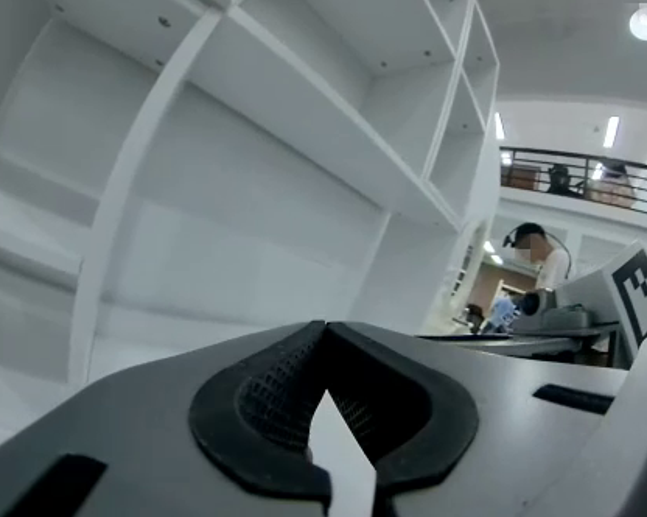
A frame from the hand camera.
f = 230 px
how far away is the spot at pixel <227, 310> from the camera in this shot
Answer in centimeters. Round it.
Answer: It's roughly 52 centimeters from the lens.
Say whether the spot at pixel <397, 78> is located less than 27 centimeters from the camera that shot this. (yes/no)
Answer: No.
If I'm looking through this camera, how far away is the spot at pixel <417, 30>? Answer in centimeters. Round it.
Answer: That's 32 centimeters.
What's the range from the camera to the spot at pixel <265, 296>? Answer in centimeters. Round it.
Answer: Its depth is about 57 centimeters.
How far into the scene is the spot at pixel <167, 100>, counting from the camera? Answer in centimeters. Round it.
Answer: The depth is 14 centimeters.
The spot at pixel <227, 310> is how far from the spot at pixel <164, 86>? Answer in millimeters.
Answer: Estimated: 468 millimeters.
